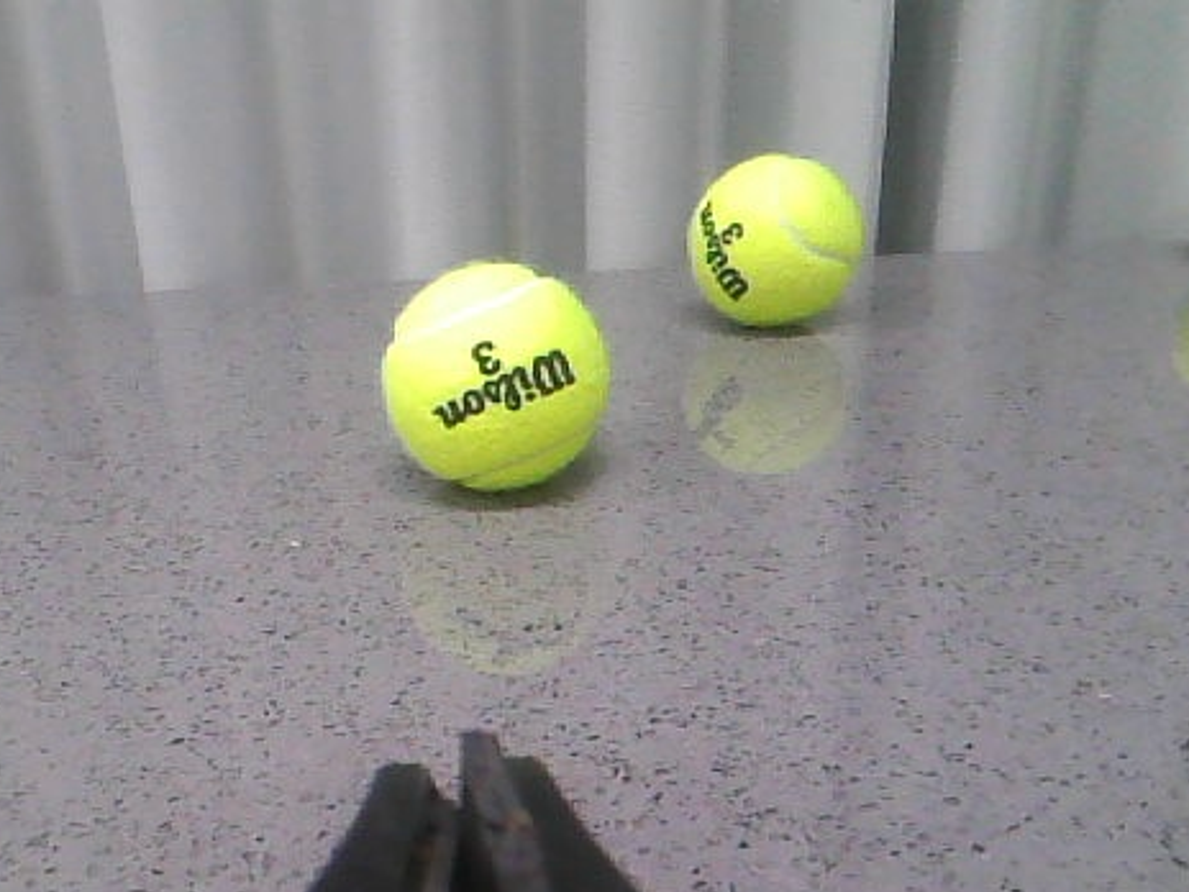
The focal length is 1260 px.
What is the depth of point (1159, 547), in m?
0.322
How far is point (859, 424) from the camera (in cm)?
41.4
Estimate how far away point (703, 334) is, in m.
0.516
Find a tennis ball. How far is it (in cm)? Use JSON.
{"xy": [493, 360], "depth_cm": 33.3}
